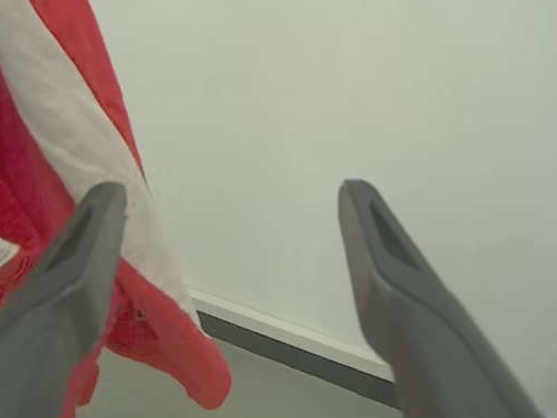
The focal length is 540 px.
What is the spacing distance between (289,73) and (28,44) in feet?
1.348

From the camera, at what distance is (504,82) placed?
486mm

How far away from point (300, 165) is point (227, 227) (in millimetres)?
139

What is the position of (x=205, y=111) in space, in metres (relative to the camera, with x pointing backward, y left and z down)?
(-0.623, 0.086, -0.114)

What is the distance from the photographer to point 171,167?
2.221 ft

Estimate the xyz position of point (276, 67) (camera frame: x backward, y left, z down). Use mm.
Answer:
(-565, 3, -150)

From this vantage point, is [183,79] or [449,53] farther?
[183,79]

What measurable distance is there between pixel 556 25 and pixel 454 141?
0.432ft

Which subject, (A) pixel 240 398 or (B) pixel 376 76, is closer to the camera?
(B) pixel 376 76

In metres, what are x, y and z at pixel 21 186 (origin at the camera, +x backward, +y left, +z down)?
(-0.208, 0.102, -0.009)

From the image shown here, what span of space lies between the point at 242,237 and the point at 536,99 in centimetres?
36.4

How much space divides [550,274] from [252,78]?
0.365m

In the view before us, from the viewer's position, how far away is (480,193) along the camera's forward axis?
1.766 ft

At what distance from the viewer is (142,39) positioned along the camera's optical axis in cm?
61.5

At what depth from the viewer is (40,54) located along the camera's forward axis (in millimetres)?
175

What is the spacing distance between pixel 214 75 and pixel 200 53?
2.9 centimetres

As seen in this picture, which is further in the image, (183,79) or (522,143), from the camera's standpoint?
(183,79)

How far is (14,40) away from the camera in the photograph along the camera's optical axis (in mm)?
170

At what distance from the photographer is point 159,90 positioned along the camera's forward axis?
2.085ft

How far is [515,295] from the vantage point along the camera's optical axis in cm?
56.9

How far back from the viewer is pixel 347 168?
58.2 centimetres
